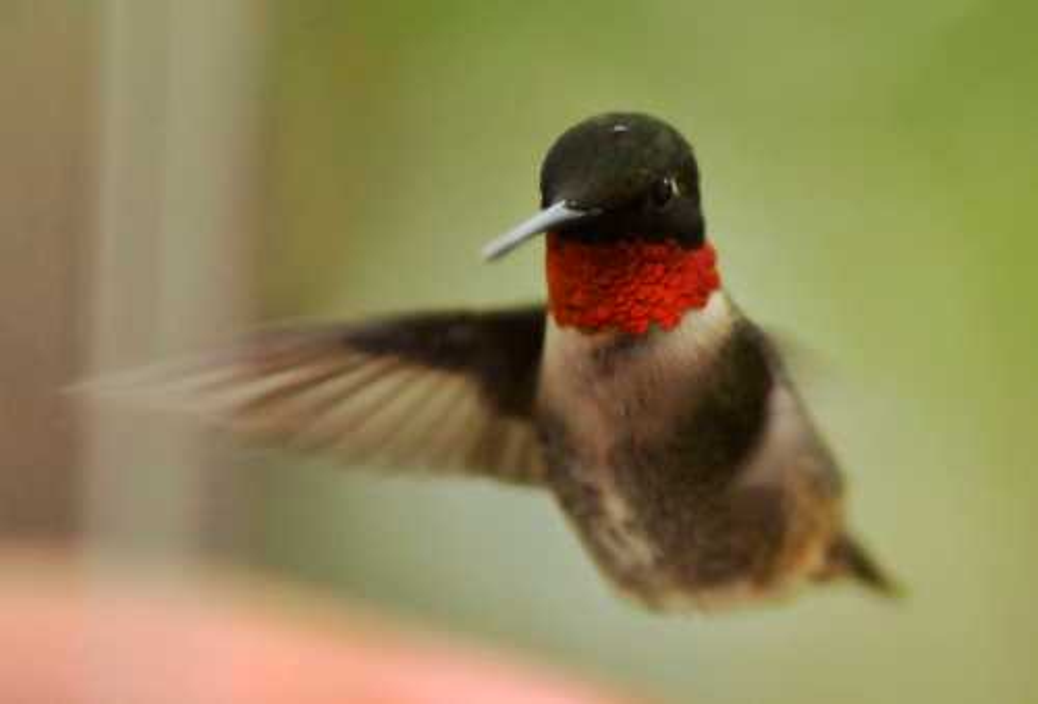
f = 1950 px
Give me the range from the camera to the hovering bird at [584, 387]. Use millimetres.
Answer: approximately 185 millimetres
